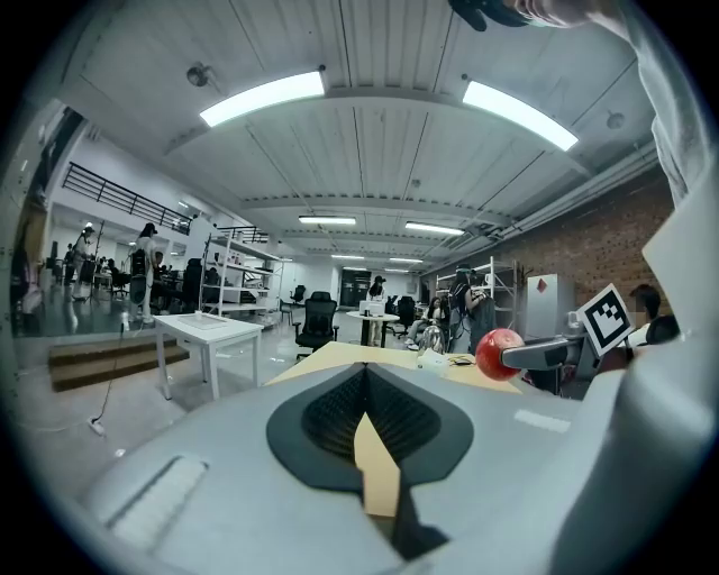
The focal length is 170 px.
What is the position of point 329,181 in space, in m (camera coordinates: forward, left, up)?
(2.466, 0.516, 1.652)

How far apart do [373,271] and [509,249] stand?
395.3 centimetres

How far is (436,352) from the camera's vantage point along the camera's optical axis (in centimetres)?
80.7

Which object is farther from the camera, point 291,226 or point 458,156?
point 291,226

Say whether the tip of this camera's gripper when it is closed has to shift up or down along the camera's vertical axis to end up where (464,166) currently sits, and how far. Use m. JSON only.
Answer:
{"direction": "up", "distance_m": 1.622}

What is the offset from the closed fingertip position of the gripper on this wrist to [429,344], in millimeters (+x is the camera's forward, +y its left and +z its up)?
(745, -360, -275)

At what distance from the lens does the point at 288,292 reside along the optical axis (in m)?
5.464

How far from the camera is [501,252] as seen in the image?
321.9 centimetres

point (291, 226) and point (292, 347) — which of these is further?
point (291, 226)

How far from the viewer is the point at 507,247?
3018 millimetres

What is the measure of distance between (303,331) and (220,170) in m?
2.965

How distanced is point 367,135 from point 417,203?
1.570 meters

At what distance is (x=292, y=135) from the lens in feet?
5.021

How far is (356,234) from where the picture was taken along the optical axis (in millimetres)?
4720

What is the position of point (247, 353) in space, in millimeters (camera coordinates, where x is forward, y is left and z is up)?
(2329, 1840, -1123)

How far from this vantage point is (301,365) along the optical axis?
2.375ft

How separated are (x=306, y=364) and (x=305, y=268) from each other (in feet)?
16.655

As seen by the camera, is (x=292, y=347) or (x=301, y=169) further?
(x=292, y=347)

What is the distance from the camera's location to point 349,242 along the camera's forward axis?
505.8cm

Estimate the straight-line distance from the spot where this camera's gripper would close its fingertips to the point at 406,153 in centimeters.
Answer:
242.3

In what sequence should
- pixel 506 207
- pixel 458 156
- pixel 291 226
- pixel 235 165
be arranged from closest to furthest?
pixel 458 156
pixel 235 165
pixel 506 207
pixel 291 226

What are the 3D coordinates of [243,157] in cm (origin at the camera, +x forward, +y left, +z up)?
(178.9, 168.8, 180.0)

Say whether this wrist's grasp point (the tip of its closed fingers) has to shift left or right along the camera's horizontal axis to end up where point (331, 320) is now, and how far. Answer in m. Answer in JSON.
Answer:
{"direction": "left", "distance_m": 0.470}

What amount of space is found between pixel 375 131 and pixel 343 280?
466.5 cm

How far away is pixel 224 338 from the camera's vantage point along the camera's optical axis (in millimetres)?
879

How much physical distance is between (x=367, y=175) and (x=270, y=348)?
3.297m

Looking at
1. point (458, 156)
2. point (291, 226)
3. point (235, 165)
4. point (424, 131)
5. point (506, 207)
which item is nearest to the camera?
point (424, 131)
